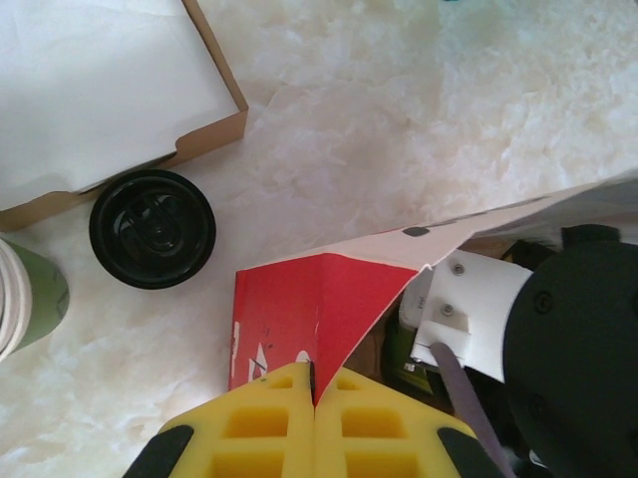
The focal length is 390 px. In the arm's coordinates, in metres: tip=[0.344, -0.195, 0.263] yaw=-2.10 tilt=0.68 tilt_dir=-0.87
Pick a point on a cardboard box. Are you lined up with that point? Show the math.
Cardboard box: at (202, 139)
Where the gripper would land if lowered vertically: (239, 332)
Offset right in the picture: about -0.037 m
Offset up in the picture: about 0.151 m
Picture right, in the arm's axes = (cos(yaw), sin(yaw)) = (cos(-2.10), sin(-2.10)) = (-0.505, -0.863)
Picture up, in the arm's axes = (-sin(yaw), cos(yaw)) = (0.863, -0.505)
Move = offset right * picture right + offset up * picture up = -0.037 * (-0.505, -0.863) + 0.151 * (0.863, -0.505) = (0.149, -0.044) m
Target = tip + move = (0.344, -0.195) + (0.149, -0.044) = (0.493, -0.239) m
Distance to move = sqrt(0.149^2 + (-0.044)^2) = 0.155 m
Lined up (within 0.02 m)? 0.155 >= 0.02, so no
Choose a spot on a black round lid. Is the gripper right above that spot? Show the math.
Black round lid: at (152, 229)
Where the gripper would land if lowered vertically: (239, 332)
Offset right in the picture: about -0.071 m
Offset up in the picture: about 0.080 m
Picture right, in the arm's axes = (cos(yaw), sin(yaw)) = (cos(-2.10), sin(-2.10)) = (-0.505, -0.863)
Picture up, in the arm's axes = (-sin(yaw), cos(yaw)) = (0.863, -0.505)
Move = offset right * picture right + offset up * picture up = -0.071 * (-0.505, -0.863) + 0.080 * (0.863, -0.505) = (0.105, 0.021) m
Target = tip + move = (0.344, -0.195) + (0.105, 0.021) = (0.449, -0.174) m
Distance to move = sqrt(0.105^2 + 0.021^2) = 0.107 m
Lined up (within 0.02 m)? 0.107 >= 0.02, so no
